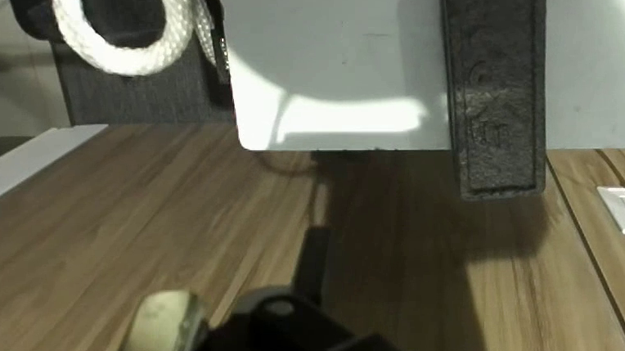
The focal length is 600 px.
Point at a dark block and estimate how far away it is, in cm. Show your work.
Location: (499, 11)
Edge pixels: (446, 83), (544, 80)
Span in pixels = sqrt((544 - 446)^2 + (83 - 80)^2) = 98 px
Physical span: about 5.3 cm
Distance from the camera = focal length * physical span / span in pixels = 600 * 5.3 / 98 = 32.4 cm
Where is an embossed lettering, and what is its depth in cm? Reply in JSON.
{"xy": [492, 133], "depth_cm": 34.2}
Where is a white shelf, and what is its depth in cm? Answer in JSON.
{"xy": [330, 69], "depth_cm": 35.0}
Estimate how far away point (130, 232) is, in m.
0.879
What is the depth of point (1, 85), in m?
1.332
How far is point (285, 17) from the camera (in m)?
0.340
